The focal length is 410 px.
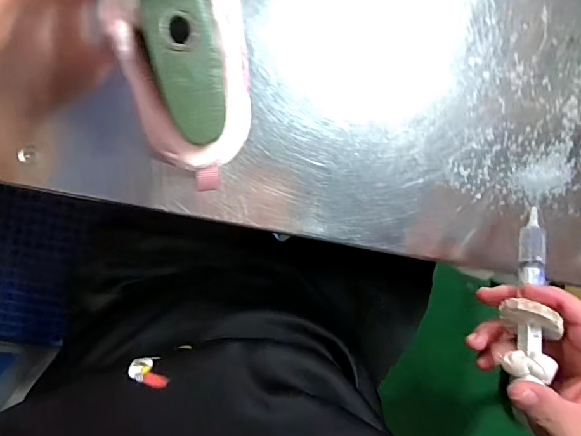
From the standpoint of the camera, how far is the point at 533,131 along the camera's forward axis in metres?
0.360

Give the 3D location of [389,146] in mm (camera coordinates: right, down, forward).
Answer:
(79, -59, 340)

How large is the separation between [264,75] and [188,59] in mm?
139

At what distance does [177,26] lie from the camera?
6.75 inches

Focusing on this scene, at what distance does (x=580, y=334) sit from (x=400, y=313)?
287mm

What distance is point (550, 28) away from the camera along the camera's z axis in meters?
0.344

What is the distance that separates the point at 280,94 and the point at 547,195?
248 mm

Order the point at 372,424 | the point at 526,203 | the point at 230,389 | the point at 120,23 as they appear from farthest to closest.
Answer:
the point at 526,203, the point at 372,424, the point at 230,389, the point at 120,23

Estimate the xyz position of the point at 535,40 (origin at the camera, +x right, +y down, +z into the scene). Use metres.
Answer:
(0.195, -0.143, 0.343)

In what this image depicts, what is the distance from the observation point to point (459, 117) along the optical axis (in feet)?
1.130

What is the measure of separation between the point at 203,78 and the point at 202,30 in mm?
20

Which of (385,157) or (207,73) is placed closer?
(207,73)

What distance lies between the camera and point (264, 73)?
0.306 meters

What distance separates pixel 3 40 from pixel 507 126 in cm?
36.1

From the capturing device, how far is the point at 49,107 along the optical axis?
32.7cm

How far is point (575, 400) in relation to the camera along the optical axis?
28.8 cm

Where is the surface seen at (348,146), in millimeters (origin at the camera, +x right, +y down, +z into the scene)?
(45, -58, 335)

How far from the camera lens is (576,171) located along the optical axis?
375 mm

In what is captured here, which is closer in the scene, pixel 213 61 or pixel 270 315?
pixel 213 61

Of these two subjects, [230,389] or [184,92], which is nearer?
[184,92]

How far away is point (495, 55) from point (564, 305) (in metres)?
0.196

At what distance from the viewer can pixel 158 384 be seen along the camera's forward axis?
0.234 meters

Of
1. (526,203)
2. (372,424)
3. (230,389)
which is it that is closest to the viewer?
(230,389)
